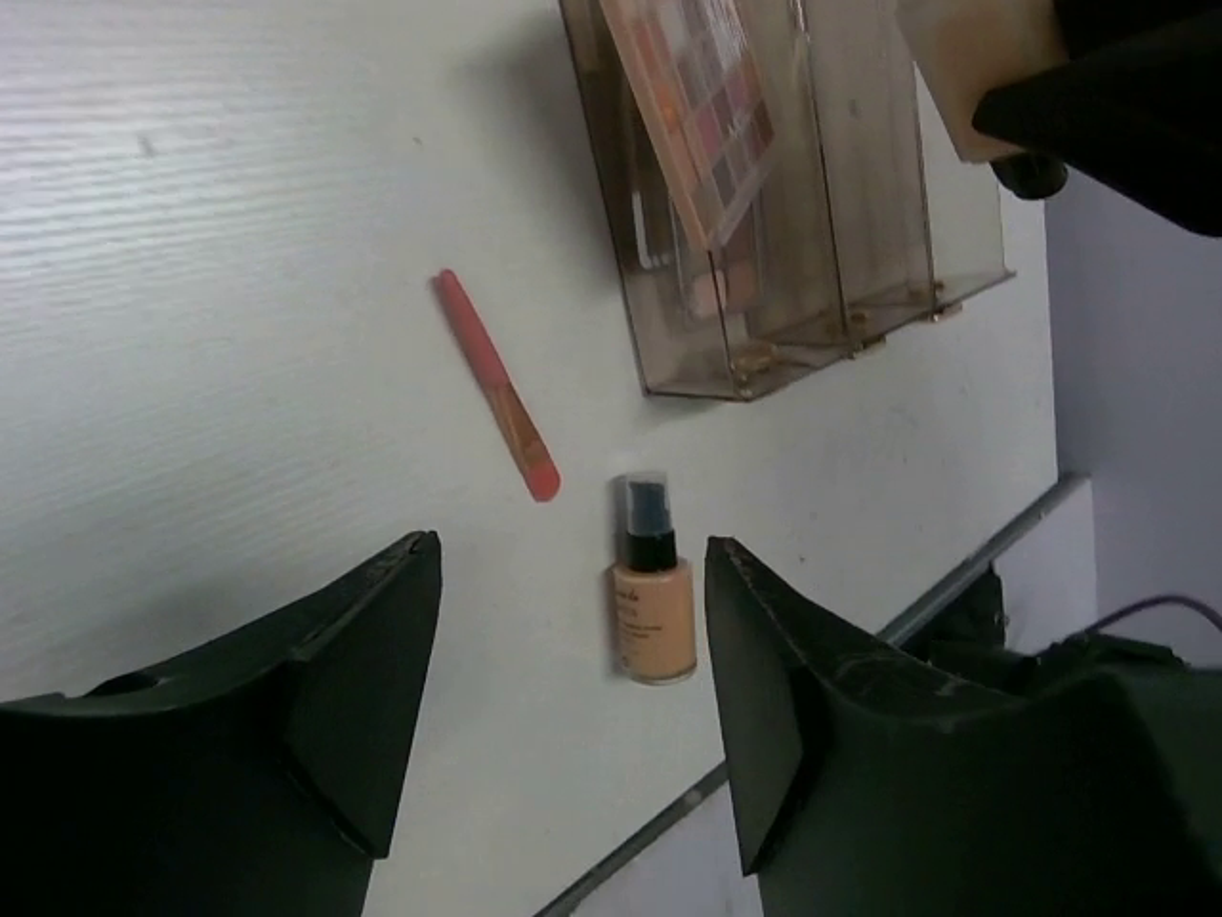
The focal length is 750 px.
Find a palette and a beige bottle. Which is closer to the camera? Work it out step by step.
Palette: pixel (684, 52), depth ≈ 26.1 cm
Beige bottle: pixel (655, 602), depth ≈ 33.6 cm
Comparison: 26.1 < 33.6
Closer: palette
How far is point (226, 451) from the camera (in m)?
0.25
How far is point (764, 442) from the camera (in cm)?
41.5
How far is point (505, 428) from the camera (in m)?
0.31
